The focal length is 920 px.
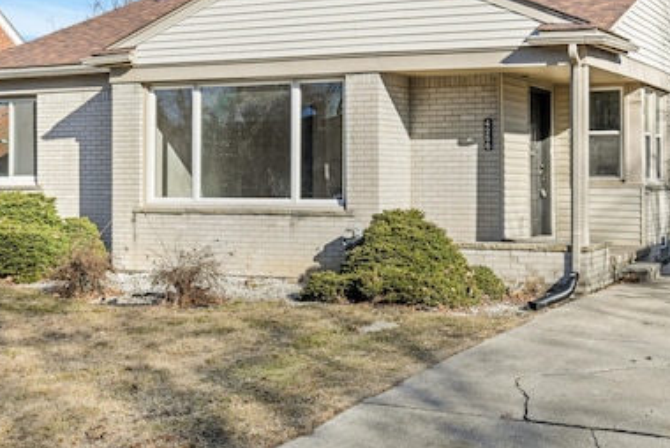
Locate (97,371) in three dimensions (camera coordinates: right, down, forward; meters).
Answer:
(-1.88, 1.16, 7.43)

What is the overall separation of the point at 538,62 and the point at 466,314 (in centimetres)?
333

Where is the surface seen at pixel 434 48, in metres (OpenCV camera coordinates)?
(1.28, -2.26, 11.72)

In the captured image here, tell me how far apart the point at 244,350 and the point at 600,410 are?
10.8 feet

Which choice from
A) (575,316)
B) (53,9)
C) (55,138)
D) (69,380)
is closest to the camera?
(69,380)

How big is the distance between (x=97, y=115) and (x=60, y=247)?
8.95 ft

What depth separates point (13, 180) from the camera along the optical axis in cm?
1598

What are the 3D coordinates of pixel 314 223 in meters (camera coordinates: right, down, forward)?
(-0.27, -0.02, 12.37)

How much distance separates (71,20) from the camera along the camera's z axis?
42733 mm

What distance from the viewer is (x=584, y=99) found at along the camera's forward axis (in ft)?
35.4

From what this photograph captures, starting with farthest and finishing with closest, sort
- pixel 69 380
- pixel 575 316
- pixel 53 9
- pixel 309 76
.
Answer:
pixel 53 9
pixel 309 76
pixel 575 316
pixel 69 380

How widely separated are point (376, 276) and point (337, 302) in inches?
23.3

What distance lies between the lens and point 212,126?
13.3 meters

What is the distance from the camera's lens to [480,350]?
7.98 meters

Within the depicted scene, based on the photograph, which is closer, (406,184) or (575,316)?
(575,316)

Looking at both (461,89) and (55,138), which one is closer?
(461,89)

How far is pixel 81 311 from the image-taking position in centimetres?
1054

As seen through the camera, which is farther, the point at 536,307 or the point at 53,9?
the point at 53,9

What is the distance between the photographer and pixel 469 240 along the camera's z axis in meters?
12.5

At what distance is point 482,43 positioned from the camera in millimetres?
11408

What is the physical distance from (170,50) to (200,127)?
47.1 inches

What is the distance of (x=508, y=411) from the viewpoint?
6070 millimetres

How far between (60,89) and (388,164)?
6.35m
